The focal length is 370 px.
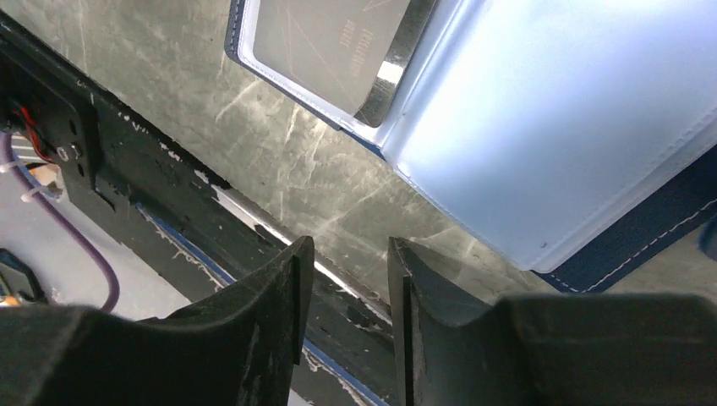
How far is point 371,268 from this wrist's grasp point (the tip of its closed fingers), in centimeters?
2.2

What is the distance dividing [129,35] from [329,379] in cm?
21.3

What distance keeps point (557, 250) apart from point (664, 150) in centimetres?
3.7

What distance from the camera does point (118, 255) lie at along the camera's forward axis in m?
0.297

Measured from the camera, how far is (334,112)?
0.138 metres

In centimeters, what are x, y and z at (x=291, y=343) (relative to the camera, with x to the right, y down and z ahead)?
(-2.2, 4.2, 10.8)

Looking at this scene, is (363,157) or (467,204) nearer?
(467,204)

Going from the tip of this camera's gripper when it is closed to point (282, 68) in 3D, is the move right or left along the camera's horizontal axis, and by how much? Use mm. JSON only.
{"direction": "left", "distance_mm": 26}

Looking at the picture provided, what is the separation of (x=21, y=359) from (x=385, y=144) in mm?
108

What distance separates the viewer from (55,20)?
208 mm

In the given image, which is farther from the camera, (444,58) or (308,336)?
(308,336)

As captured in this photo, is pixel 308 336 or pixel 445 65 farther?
pixel 308 336

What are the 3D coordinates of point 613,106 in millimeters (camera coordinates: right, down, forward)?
(58, -22, 85)

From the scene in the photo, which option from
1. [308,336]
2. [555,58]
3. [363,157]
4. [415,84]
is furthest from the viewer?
[308,336]

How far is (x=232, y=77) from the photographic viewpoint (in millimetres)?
158

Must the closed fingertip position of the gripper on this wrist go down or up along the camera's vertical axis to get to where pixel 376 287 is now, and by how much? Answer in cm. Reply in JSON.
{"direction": "down", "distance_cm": 2.1}

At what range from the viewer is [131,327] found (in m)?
0.040

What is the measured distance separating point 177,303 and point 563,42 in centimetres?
29.4

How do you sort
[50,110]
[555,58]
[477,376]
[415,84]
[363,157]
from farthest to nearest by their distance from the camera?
[50,110]
[363,157]
[415,84]
[555,58]
[477,376]

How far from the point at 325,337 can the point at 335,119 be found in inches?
4.93

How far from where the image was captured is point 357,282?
0.174 m

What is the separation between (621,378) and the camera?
2.9 centimetres

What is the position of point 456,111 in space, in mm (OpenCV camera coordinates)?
(26, -25, 104)

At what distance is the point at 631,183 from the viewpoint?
0.295 ft

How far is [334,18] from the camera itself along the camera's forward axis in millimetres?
123

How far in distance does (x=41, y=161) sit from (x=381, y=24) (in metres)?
0.340

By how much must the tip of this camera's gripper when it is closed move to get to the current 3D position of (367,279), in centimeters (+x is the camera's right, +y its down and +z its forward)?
(0.7, 1.8, 2.1)
